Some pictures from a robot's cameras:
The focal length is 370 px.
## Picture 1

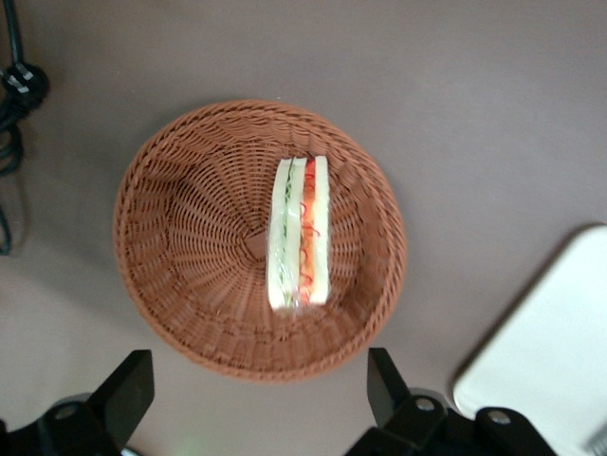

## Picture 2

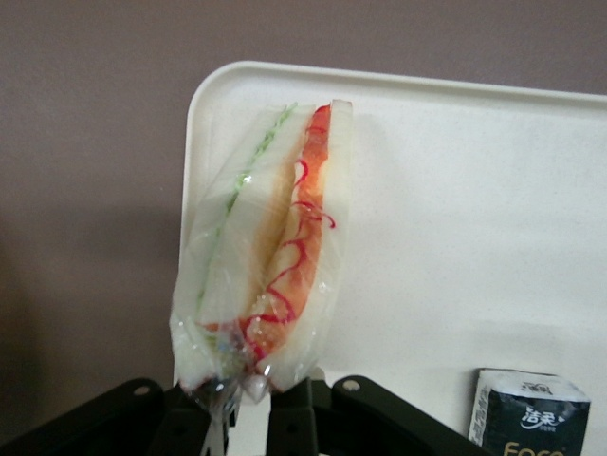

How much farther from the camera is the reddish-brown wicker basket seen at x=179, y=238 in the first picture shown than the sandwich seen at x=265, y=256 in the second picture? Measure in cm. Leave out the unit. 28.2
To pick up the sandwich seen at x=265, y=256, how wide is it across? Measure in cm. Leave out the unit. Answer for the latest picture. 5.6
